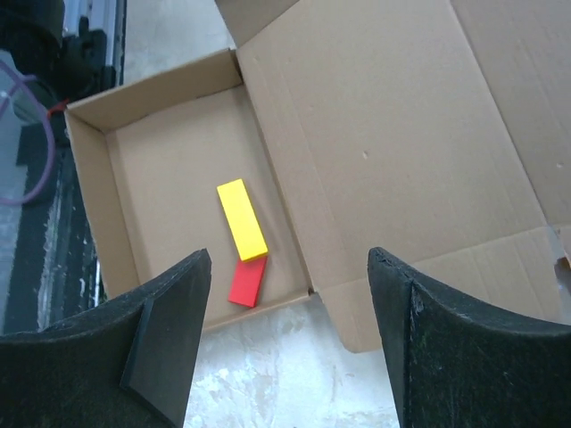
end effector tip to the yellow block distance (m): 0.217
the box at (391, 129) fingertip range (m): 0.167
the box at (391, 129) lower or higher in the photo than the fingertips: higher
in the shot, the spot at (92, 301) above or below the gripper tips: below
